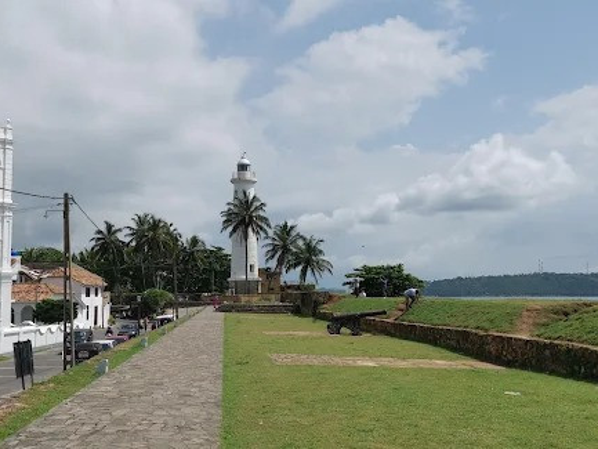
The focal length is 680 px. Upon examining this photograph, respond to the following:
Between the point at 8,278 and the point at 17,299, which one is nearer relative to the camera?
the point at 8,278

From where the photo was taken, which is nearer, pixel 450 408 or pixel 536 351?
pixel 450 408

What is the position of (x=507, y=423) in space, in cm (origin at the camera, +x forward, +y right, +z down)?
(1031, 309, 295)

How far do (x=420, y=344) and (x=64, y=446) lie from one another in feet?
67.4

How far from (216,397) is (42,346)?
1289 inches

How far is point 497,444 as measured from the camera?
891 centimetres

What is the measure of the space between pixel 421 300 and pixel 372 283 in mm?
39294

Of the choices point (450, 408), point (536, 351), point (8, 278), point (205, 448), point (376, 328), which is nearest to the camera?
point (205, 448)

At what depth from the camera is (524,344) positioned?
19.4 m

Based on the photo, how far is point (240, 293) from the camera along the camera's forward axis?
75698 millimetres

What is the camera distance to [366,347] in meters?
25.8

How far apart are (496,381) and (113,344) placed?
22971mm

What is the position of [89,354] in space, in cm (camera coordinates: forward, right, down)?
(3090, -964, 597)

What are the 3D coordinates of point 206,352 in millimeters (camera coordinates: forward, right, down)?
(21995, -3002, 4163)

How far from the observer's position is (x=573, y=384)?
596 inches

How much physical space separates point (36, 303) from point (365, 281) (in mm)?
35024

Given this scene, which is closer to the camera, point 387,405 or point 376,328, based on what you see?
point 387,405

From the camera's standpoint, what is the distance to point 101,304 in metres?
64.3

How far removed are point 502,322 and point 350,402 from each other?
1255cm

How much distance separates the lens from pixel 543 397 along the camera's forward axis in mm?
13094

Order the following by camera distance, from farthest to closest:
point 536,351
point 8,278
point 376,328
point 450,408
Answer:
1. point 8,278
2. point 376,328
3. point 536,351
4. point 450,408

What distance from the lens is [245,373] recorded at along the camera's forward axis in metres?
16.3

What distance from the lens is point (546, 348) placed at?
59.6ft
